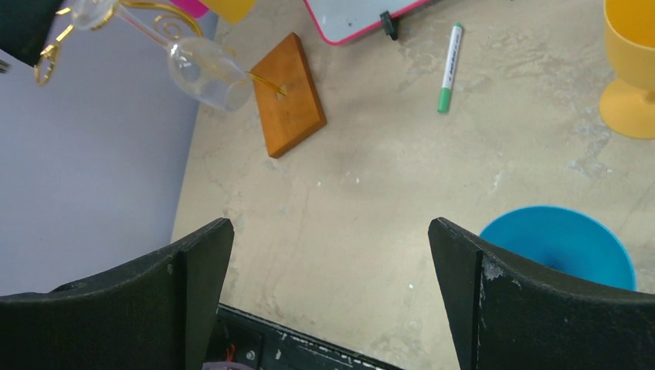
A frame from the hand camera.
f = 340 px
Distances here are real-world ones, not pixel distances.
The Euclidean distance from the spot at (286, 247) to the spot at (154, 105) measures 0.489 m.
The Euclidean distance from the spot at (270, 128) to the spot at (398, 269) measures 0.334 m.
The Euclidean distance from the spot at (220, 313) to the spot at (109, 61) measures 0.563 m.
In the depth comparison of the spot at (398, 269) and the spot at (274, 164), the closer one is the spot at (398, 269).
